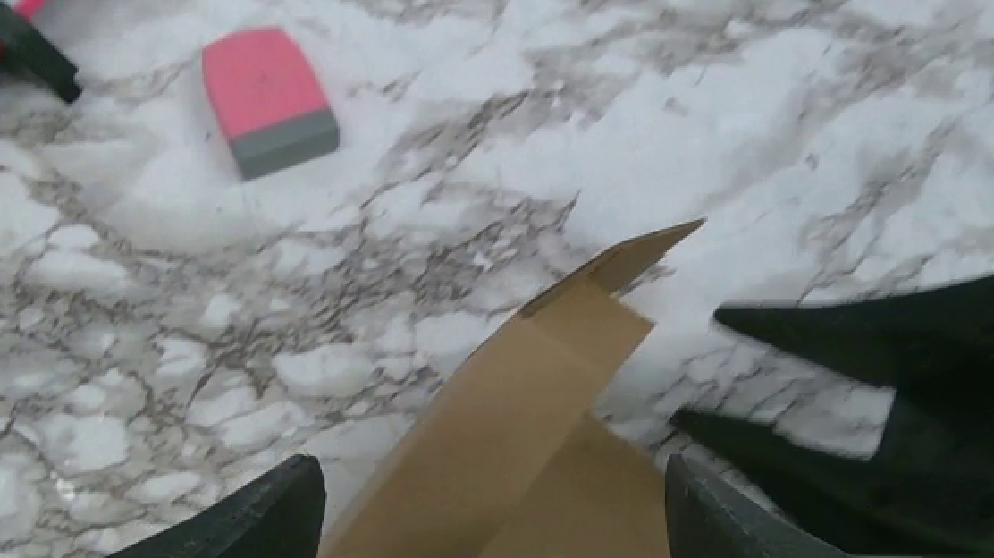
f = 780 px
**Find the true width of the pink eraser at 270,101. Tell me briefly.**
Roughly 4.2 centimeters.

